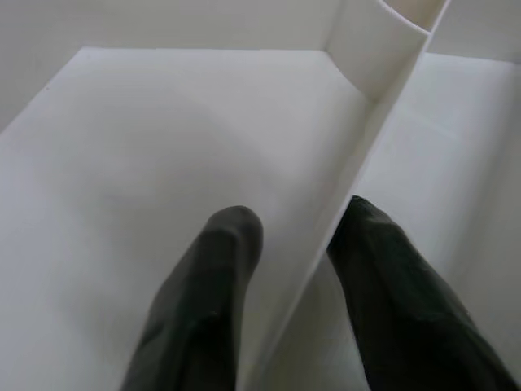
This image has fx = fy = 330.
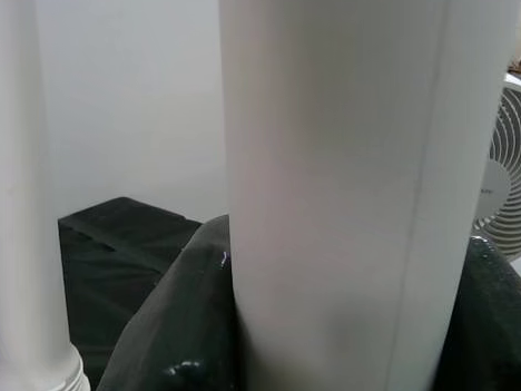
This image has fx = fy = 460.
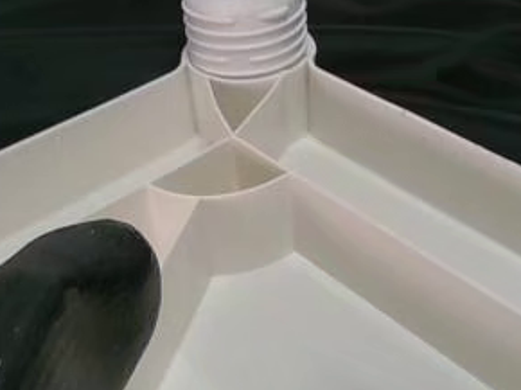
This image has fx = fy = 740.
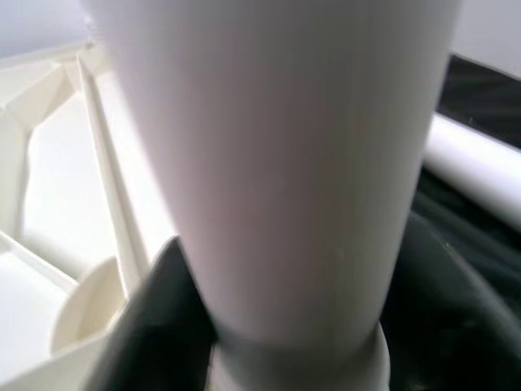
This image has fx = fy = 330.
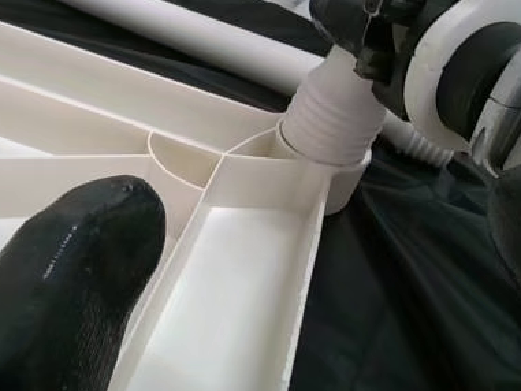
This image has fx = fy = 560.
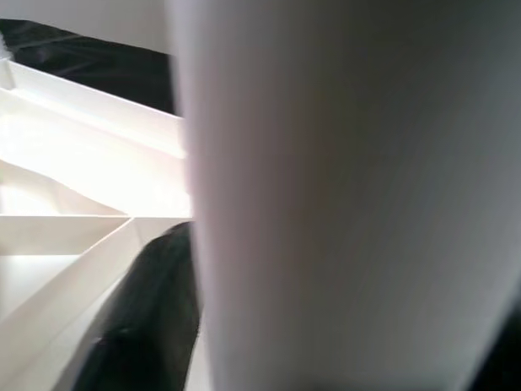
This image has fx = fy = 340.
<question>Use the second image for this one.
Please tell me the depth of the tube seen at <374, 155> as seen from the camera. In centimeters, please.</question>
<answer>5.0 cm</answer>
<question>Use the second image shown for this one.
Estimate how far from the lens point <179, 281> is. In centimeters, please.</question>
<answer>6.3 cm</answer>
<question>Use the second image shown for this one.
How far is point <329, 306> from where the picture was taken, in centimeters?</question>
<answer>5.6 cm</answer>
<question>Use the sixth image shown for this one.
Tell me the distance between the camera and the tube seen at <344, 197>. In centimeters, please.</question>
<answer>5.6 cm</answer>
